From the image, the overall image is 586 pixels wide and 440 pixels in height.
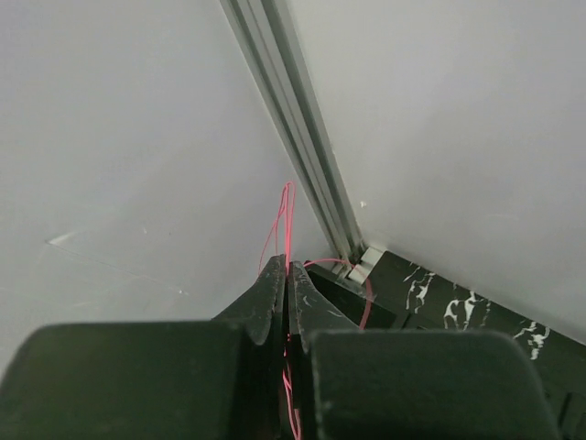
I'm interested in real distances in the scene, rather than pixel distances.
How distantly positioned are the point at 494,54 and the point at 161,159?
0.662 feet

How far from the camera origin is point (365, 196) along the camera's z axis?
37.2 centimetres

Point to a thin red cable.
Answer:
(288, 214)

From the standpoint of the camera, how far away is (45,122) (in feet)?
0.593

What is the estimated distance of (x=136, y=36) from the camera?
7.72 inches

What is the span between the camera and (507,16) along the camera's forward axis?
15.5 cm

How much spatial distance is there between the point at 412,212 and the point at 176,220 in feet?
0.700

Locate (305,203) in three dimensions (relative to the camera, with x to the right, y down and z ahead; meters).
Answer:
(0.012, -0.022, 0.380)

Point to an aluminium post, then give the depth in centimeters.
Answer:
[293,119], 29.2 centimeters

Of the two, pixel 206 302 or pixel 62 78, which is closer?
pixel 62 78

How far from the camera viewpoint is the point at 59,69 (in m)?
0.176

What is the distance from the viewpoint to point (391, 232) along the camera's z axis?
0.403 metres

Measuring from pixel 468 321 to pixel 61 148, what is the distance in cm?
38.7

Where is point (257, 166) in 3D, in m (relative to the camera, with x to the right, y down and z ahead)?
(-0.031, -0.049, 0.308)

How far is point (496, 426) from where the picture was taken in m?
0.030

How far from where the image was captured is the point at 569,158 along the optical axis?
0.190m

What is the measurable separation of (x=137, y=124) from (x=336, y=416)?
0.225 metres

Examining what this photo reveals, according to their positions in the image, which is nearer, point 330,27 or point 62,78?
point 62,78
